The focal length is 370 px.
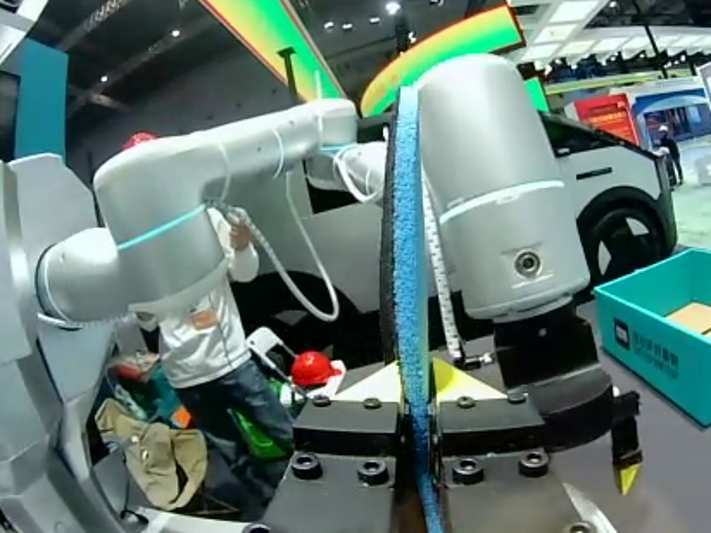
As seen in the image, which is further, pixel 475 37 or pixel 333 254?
pixel 475 37

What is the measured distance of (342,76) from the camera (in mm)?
7153

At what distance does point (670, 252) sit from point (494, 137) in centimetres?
335.8

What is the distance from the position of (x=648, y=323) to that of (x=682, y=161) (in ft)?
24.034

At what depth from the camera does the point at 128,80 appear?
571.0 cm

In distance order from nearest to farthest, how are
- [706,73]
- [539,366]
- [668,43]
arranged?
[539,366] → [706,73] → [668,43]

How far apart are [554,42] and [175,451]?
8.843 m

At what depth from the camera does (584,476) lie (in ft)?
1.160

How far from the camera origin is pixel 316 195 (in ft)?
8.851

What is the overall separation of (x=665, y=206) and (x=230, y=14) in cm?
676.5

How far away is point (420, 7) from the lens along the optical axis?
5.697 m

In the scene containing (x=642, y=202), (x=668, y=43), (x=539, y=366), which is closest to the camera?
(x=539, y=366)

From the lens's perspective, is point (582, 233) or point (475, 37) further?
point (475, 37)

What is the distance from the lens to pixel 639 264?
2.357 meters

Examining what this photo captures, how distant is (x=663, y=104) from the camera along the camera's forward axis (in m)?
4.878

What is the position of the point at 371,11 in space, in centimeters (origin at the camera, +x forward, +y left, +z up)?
(588.3, -12.5, 492.8)

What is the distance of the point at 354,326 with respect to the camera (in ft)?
9.194

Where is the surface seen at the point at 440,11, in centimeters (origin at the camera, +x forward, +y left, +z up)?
(584.2, -151.3, 505.8)

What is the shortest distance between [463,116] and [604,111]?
7815 mm

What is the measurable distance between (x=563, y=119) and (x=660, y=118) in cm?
538.5

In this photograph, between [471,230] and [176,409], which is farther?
[176,409]

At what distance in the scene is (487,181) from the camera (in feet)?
0.699

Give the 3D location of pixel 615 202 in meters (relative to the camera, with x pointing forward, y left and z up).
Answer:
(2.304, -2.010, 0.468)
